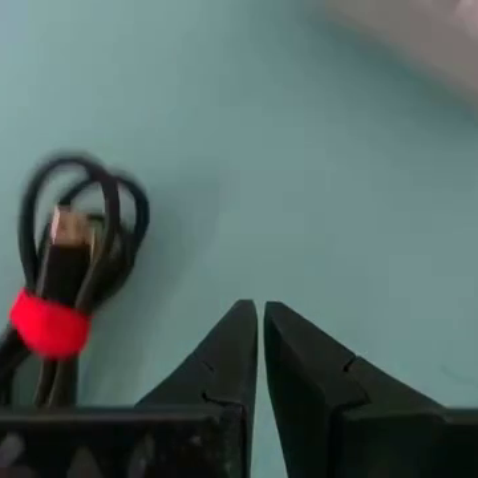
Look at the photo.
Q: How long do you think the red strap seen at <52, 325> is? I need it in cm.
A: It comes to about 3.0 cm.
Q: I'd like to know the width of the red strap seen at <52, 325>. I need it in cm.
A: I'd put it at 2.0 cm.
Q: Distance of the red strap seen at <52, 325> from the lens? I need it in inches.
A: The red strap seen at <52, 325> sits about 6.4 in away.
